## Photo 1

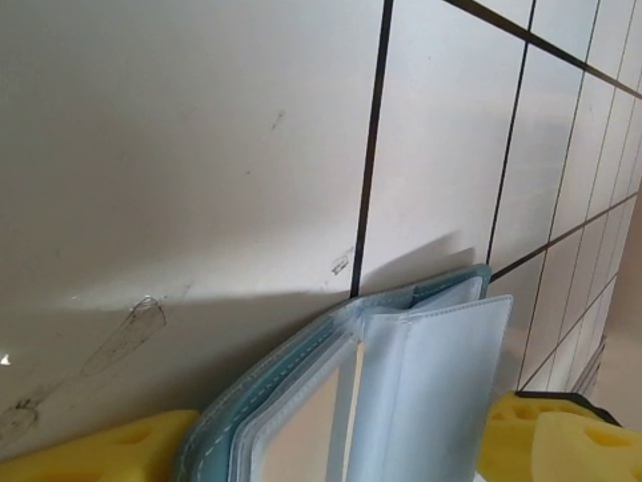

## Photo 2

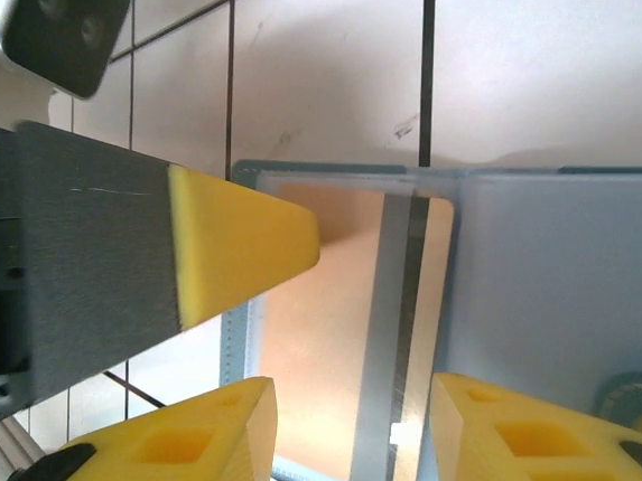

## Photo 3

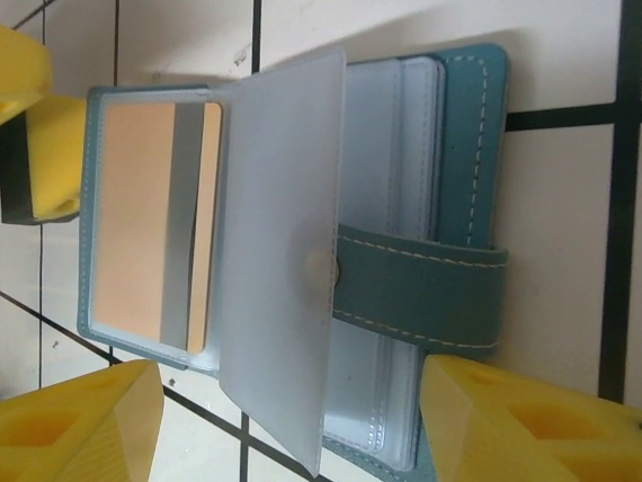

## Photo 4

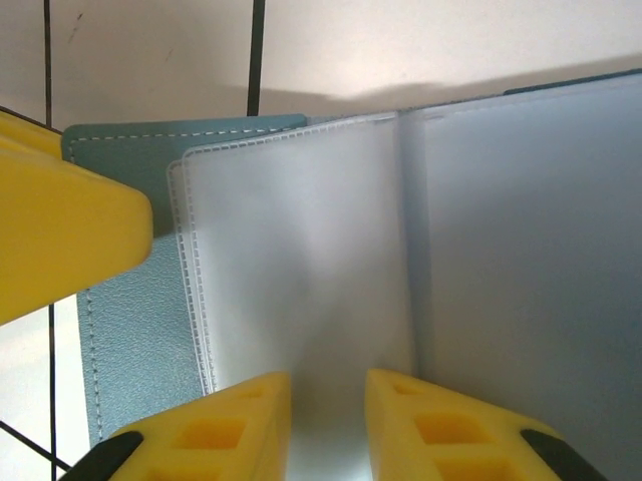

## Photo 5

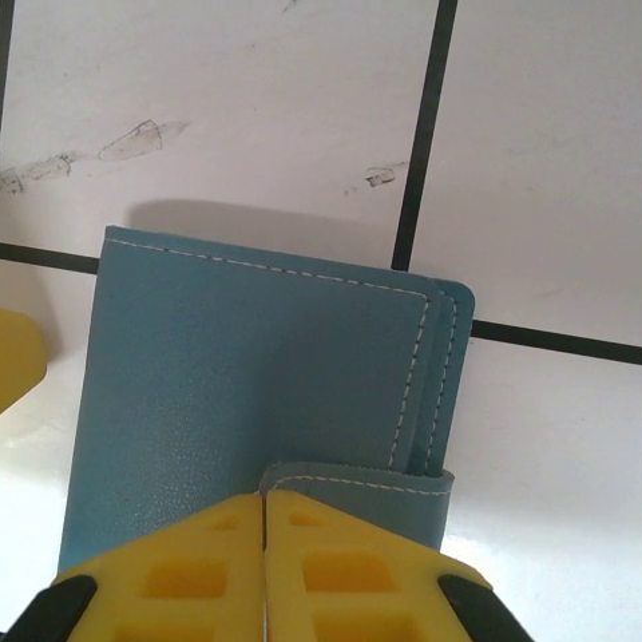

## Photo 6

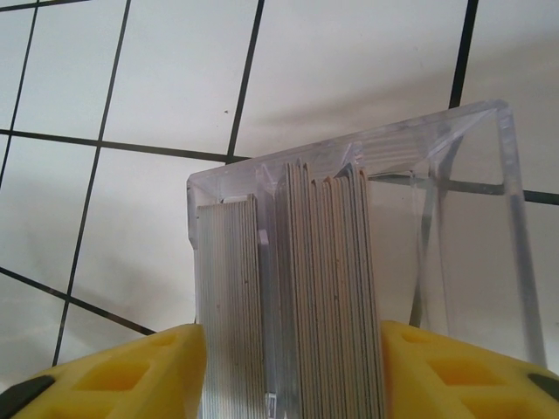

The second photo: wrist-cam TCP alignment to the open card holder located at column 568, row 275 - Right: 52 mm / up: 17 mm.
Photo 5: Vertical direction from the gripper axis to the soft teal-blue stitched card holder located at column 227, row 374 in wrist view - Up.
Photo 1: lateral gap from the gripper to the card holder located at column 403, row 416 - Right: 11 mm.
